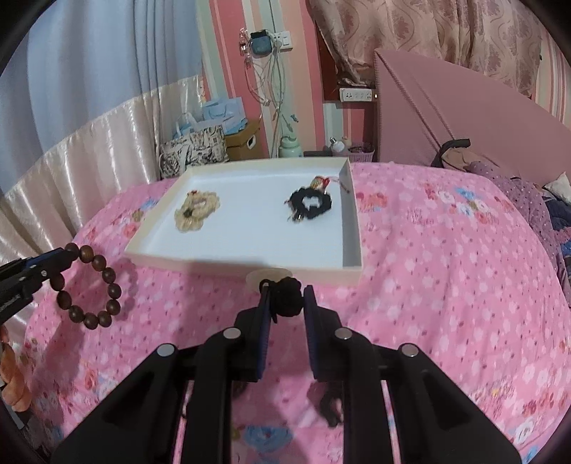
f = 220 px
Quick check: how far is the point at (416,246) from the point at (299,105) in mm? Approximately 896 mm
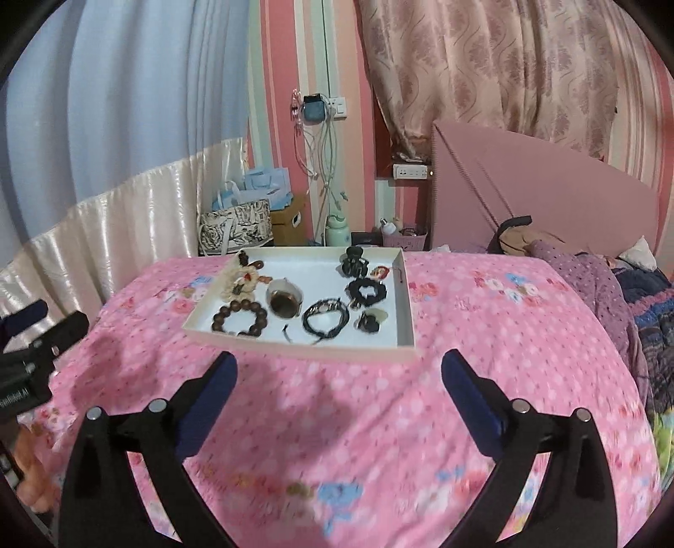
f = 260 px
Quick check: how far is the point at (391,120) from the point at (362,221) in mm? Approximately 480 mm
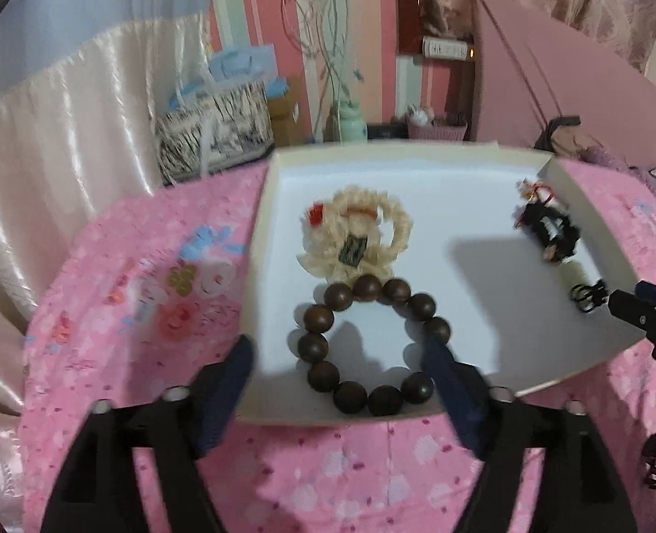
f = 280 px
Quick check: how far is the point at (557,223) from the point at (571,231) in mm? Approximately 18 mm
